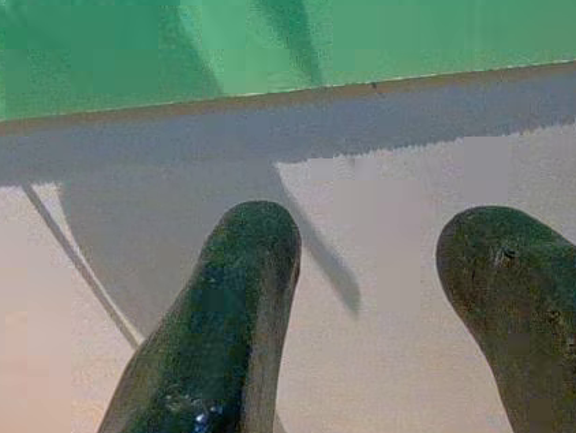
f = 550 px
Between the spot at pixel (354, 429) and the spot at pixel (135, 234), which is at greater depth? the spot at pixel (354, 429)
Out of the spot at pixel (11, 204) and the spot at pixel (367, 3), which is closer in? the spot at pixel (367, 3)
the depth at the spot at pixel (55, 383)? around 505 millimetres
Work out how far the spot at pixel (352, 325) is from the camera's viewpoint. around 383 millimetres
